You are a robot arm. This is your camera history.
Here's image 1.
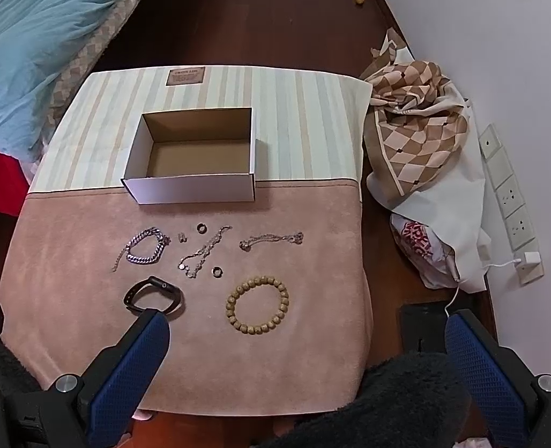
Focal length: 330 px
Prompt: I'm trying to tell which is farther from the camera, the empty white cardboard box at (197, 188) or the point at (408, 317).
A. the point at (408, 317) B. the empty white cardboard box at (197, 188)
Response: A

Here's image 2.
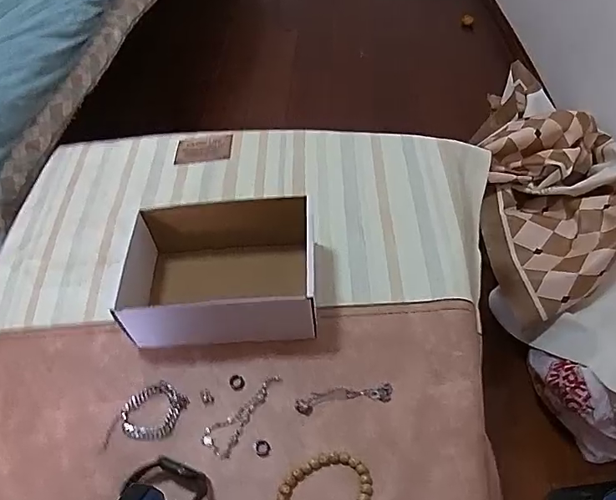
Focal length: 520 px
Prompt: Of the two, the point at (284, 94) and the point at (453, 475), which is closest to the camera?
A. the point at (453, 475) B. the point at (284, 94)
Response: A

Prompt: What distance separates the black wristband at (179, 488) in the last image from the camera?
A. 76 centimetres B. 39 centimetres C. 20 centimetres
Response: B

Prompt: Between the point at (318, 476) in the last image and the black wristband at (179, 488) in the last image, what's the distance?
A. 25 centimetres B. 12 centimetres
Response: B

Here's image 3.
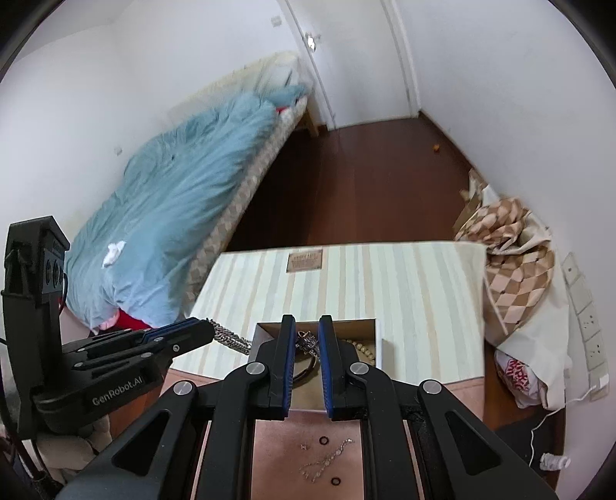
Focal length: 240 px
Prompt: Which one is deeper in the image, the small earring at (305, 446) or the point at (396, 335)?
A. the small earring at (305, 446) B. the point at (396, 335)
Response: B

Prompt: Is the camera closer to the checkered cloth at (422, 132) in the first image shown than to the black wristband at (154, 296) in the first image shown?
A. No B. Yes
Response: A

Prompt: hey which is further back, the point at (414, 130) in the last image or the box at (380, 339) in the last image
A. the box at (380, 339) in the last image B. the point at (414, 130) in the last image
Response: B

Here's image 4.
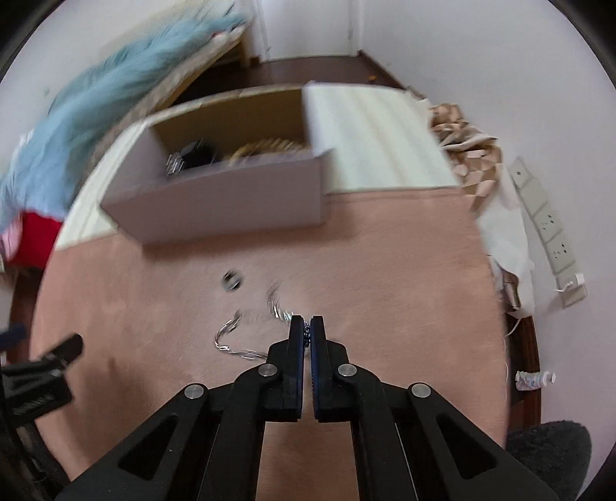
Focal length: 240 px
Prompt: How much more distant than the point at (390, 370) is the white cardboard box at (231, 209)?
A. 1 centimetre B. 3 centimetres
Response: B

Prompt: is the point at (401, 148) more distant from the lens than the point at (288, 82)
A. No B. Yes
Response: A

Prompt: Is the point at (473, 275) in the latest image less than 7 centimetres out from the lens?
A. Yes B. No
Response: B

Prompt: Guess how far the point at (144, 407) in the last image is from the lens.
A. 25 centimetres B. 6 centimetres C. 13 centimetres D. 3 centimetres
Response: C

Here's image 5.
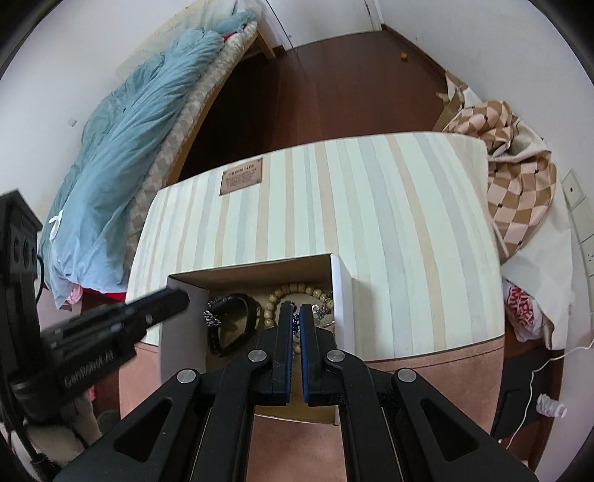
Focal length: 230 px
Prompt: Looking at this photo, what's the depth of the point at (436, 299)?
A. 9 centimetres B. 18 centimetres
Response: B

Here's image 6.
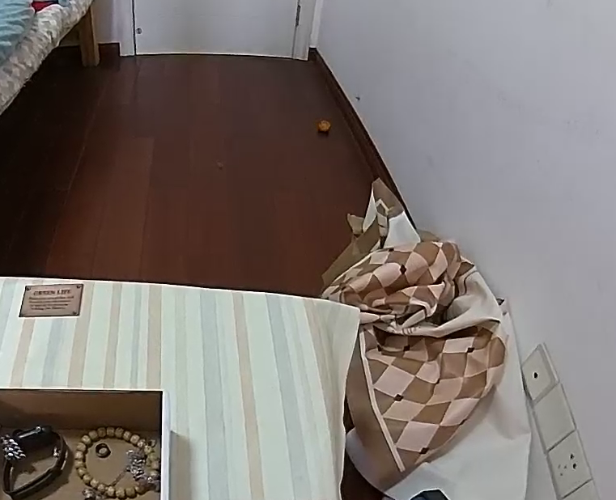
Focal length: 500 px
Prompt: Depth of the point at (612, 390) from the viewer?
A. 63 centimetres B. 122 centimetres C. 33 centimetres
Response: A

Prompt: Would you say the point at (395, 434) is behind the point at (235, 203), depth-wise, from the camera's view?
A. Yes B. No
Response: B

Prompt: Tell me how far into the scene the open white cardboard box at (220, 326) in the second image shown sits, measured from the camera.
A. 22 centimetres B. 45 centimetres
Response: B

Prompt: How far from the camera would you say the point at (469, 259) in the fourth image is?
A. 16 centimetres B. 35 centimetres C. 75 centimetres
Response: A

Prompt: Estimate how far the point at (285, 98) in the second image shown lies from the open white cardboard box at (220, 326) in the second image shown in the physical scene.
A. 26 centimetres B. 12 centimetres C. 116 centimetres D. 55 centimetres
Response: C

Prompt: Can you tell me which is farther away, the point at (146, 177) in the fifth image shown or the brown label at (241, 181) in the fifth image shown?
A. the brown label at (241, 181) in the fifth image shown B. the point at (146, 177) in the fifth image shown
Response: B

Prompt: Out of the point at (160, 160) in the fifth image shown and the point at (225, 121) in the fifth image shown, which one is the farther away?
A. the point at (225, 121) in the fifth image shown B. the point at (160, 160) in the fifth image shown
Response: A

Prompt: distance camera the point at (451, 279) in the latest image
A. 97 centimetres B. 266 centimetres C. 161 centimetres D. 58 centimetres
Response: A

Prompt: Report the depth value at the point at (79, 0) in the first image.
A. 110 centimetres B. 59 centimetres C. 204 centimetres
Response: B

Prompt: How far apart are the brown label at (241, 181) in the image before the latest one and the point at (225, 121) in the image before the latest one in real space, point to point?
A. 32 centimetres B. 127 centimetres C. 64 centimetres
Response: B

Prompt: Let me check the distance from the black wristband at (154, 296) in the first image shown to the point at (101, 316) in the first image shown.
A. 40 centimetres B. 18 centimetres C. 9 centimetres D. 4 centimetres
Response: C

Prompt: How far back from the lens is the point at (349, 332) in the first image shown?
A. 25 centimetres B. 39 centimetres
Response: B

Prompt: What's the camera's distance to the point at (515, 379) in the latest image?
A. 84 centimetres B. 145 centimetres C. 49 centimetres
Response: A

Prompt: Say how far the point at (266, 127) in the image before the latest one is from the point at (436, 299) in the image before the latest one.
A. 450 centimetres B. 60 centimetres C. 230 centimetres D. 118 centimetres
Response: D

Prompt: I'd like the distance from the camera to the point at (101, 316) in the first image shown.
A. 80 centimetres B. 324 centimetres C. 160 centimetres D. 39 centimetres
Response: D

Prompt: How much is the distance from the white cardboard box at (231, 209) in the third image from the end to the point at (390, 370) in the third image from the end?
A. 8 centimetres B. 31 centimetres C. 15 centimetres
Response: C

